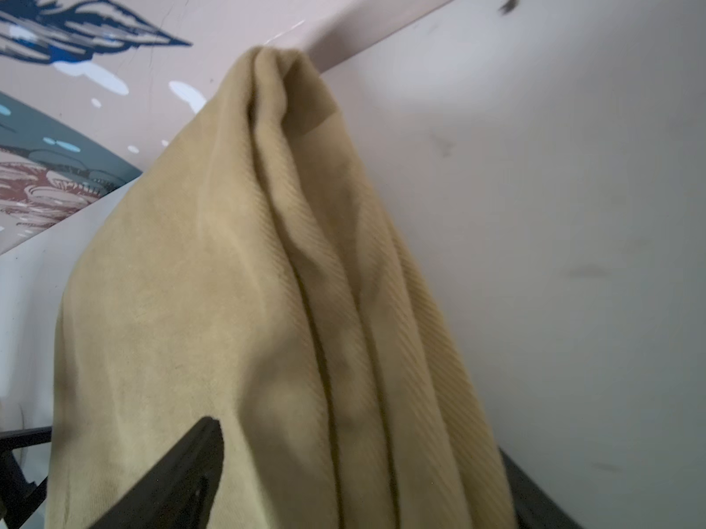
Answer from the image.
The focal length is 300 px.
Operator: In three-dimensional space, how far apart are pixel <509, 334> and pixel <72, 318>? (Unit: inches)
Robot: My estimate is 10.1 in.
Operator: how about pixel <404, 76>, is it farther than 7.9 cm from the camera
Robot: Yes.
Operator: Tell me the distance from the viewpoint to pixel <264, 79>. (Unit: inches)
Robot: It's roughly 4.0 in from the lens.
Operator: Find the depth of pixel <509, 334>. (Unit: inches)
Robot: It's roughly 3.7 in from the lens.
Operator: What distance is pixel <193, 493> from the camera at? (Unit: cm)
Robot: I'd estimate 7.8 cm.
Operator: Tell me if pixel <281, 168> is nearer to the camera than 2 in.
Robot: No.
